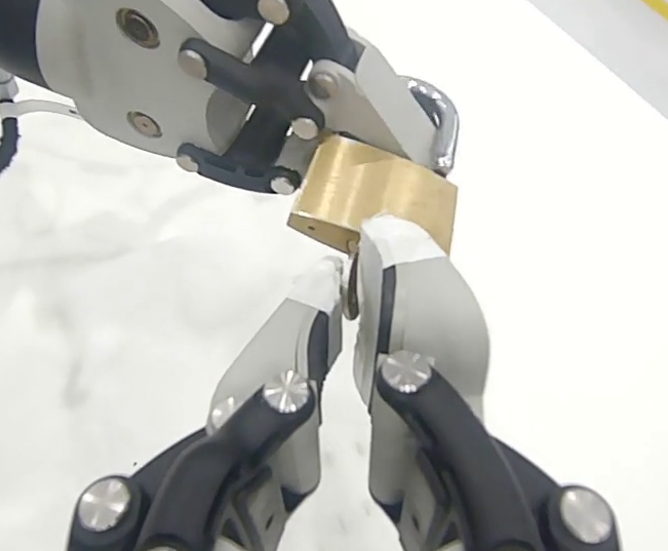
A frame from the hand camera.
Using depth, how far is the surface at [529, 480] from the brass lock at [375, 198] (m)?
The distance is about 0.083 meters.
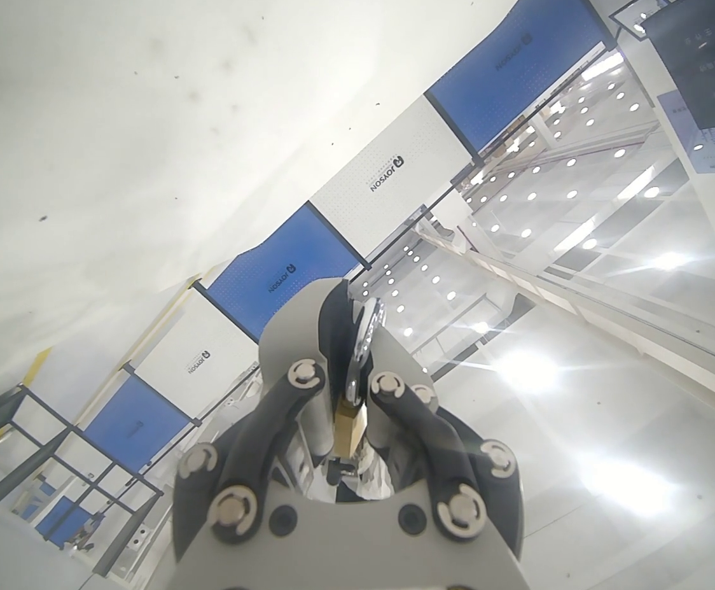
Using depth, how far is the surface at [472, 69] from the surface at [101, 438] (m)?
The distance is about 6.619 meters.
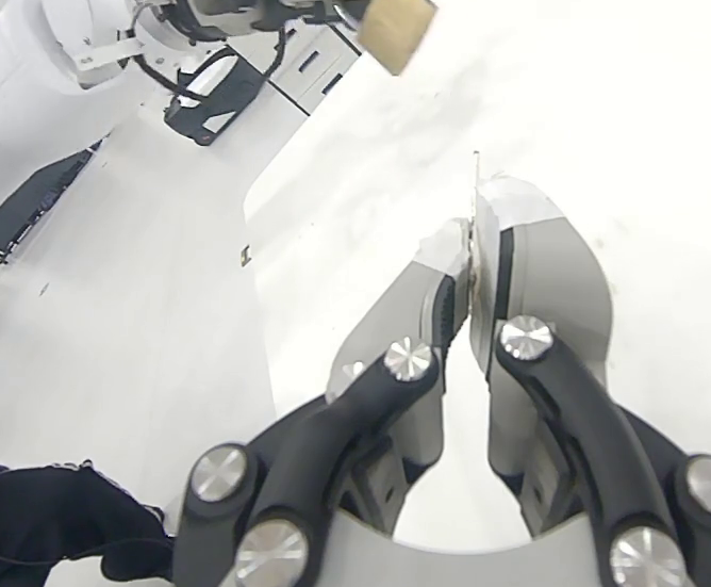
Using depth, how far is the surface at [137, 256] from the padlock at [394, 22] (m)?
The distance is about 4.138 meters.
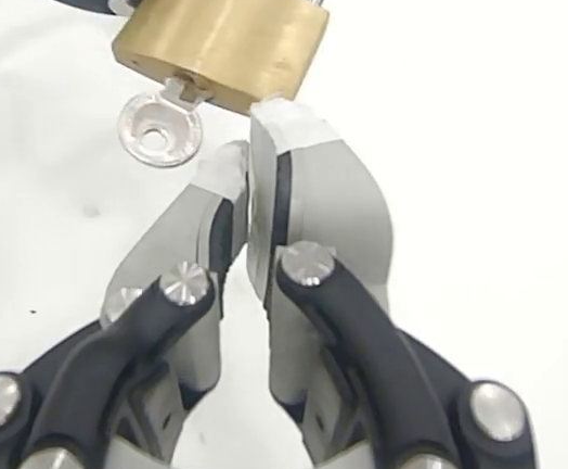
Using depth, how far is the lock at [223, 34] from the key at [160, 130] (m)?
The distance is about 0.029 meters.
